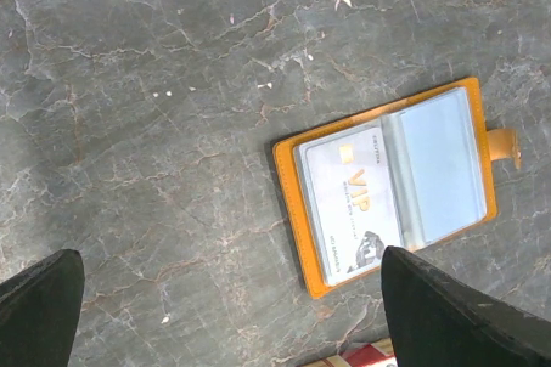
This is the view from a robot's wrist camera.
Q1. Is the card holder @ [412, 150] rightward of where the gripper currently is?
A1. yes

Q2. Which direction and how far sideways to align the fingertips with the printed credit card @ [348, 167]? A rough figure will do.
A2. right 0.07m

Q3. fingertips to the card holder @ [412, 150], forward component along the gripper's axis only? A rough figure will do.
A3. about 0.16m

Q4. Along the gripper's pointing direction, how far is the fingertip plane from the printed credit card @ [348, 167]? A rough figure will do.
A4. about 0.14m

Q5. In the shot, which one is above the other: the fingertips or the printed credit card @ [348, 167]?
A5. the printed credit card @ [348, 167]

